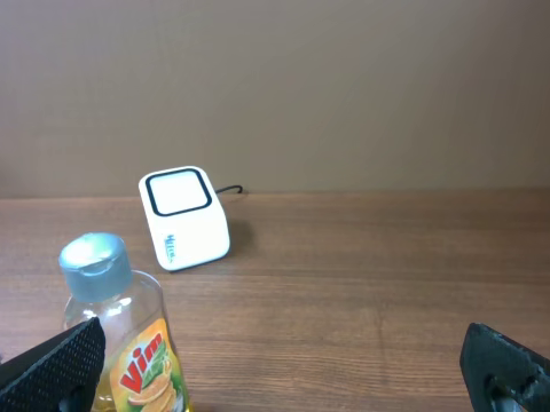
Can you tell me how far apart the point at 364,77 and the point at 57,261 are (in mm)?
493

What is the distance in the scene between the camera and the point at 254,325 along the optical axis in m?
0.36

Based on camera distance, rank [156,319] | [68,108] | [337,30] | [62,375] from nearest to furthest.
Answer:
[62,375]
[156,319]
[337,30]
[68,108]

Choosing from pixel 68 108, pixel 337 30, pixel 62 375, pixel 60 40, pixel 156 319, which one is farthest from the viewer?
pixel 68 108

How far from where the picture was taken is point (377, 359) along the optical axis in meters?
0.32

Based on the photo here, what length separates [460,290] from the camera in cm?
38.6

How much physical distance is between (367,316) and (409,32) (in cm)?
39.1

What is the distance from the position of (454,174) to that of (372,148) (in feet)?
0.47

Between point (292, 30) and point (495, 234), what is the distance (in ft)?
1.28

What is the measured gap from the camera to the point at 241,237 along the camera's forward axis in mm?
511

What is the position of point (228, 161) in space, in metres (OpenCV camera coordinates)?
(-0.077, -0.073, 0.622)

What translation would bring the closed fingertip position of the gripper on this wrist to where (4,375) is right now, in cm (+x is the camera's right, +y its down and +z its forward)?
(-4.9, -0.5, -2.9)

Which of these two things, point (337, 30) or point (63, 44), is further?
point (63, 44)

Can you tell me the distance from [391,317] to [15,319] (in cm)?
38.5

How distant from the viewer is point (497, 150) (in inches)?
22.52

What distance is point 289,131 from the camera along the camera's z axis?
589 mm

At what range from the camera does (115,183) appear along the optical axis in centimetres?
66.0

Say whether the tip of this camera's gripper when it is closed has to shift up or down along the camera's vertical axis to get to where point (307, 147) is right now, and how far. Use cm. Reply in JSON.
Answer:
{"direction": "up", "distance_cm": 13.0}

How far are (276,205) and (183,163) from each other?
0.579 feet

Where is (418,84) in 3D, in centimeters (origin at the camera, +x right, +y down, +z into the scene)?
(21.1, -17.9, 53.8)

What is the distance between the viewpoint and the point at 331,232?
0.51 m

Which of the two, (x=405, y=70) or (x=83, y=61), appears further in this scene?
(x=83, y=61)

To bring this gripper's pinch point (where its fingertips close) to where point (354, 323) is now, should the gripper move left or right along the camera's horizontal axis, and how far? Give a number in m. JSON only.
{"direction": "right", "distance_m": 0.075}

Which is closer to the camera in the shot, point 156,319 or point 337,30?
point 156,319

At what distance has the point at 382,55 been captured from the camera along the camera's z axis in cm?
52.5

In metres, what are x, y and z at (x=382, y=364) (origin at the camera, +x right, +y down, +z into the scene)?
(0.090, 0.134, 0.310)

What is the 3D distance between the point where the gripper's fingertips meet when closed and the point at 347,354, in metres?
0.25
